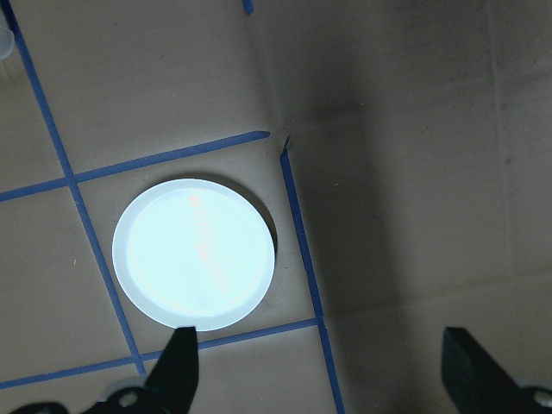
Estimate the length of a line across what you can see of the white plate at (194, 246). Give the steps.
Physical size ≈ 18.5 cm
Edge pixels: (112, 245), (273, 262)
Size in the image = √((273 − 112)² + (262 − 245)²) = 162 px
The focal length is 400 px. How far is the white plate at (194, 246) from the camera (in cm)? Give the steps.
Depth = focal length × physical size ÷ size in the image = 400 × 18.5 ÷ 162 = 45.7 cm
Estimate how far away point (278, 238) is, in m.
0.463
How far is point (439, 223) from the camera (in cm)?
45.8
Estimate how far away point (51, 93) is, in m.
0.424
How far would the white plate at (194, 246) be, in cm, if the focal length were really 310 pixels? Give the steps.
Depth = focal length × physical size ÷ size in the image = 310 × 18.5 ÷ 162 = 35.4 cm
